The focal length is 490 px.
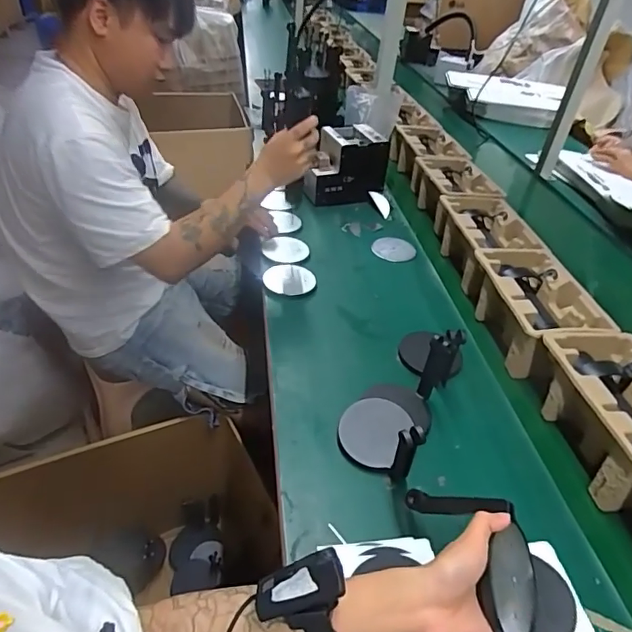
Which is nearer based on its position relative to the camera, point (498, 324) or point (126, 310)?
point (498, 324)

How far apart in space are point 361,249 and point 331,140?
0.307 metres

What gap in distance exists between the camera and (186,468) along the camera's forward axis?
3.930ft

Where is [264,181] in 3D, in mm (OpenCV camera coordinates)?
(-93, -243, 878)

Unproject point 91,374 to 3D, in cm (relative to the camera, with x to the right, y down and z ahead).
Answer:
(-50.7, 13.2, 110.5)

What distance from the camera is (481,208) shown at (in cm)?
103.1

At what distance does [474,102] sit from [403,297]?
133.0cm

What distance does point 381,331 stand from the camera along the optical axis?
32.64 inches

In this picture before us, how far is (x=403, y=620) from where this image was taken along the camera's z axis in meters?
0.389

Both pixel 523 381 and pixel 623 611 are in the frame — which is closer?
pixel 623 611

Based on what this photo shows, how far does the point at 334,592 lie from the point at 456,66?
248.6 centimetres

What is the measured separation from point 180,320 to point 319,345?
37.2cm

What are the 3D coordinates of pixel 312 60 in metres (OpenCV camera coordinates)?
(-0.010, -0.694, 1.311)

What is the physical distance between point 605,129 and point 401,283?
1655 millimetres

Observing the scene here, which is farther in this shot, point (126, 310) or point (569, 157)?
point (569, 157)

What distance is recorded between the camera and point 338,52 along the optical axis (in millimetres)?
1197

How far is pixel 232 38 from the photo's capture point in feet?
5.954

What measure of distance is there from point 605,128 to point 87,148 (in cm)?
206.8

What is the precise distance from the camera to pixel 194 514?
1.250 meters

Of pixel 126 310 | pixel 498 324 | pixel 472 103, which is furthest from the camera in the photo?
pixel 472 103

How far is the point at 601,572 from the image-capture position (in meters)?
0.537

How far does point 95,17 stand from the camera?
2.601 ft

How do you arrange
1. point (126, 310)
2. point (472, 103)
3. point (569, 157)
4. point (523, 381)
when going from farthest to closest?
1. point (472, 103)
2. point (569, 157)
3. point (126, 310)
4. point (523, 381)
